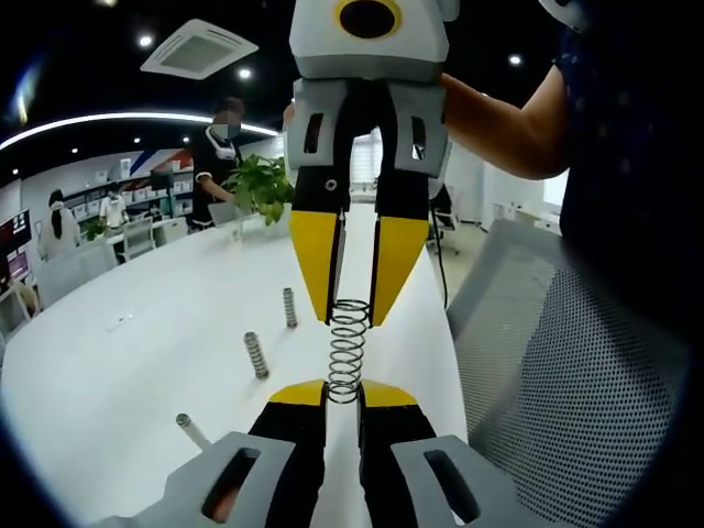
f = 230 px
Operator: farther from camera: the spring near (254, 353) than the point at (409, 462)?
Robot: Yes.
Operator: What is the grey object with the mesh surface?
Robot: It is the mesh back of an office chair.
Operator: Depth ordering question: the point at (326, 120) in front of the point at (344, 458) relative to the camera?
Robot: Yes.
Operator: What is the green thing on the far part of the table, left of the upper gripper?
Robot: A leafy plant
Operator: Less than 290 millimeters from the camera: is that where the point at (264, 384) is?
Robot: Yes.
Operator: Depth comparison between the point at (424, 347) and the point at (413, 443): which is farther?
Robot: The point at (424, 347).
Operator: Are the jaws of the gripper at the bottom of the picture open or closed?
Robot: Slightly open, around a coil
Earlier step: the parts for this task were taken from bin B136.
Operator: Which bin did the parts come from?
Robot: Bin B136
